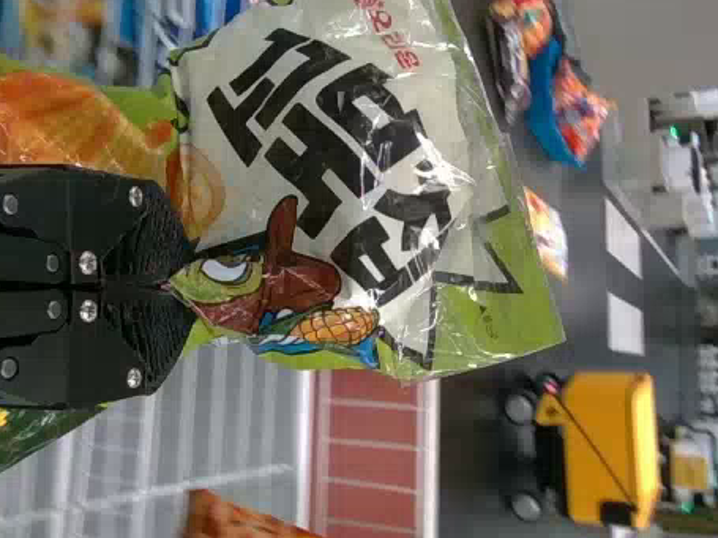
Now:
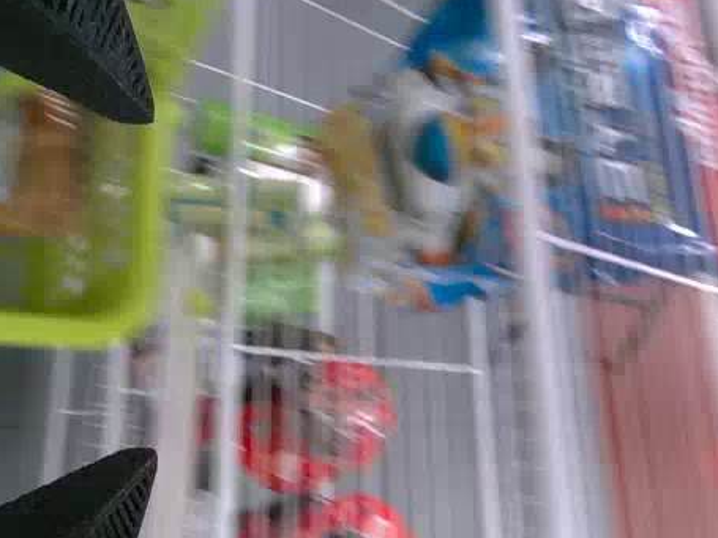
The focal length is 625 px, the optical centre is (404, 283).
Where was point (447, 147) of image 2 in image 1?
[19, 27]
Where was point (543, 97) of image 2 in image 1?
out of view
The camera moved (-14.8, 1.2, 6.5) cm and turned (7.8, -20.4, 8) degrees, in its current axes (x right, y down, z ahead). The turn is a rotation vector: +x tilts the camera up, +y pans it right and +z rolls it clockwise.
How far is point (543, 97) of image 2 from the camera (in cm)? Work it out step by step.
Same point in image 1: out of view, so can't triangulate
Estimated depth ≈ 42.4 cm
